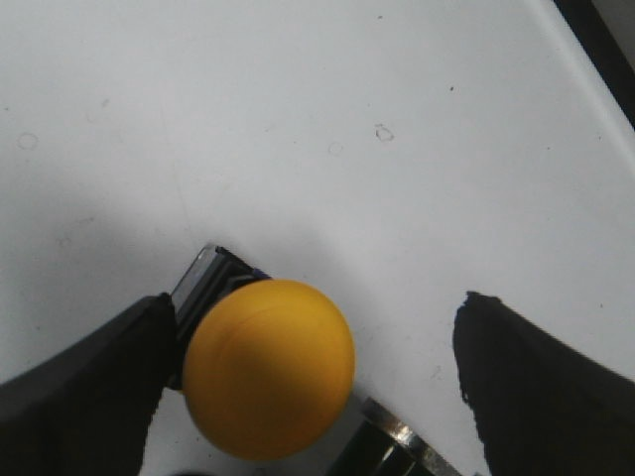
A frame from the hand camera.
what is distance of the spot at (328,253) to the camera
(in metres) 0.194 m.
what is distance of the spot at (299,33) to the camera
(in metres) 0.189 m.
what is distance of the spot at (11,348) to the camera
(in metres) 0.151 m.
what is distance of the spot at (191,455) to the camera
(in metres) 0.172 m.
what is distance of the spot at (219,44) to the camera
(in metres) 0.177 m.
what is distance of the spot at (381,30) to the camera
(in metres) 0.204 m.
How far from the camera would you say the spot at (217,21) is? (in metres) 0.177 m.
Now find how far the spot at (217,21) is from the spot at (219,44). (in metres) 0.008 m.
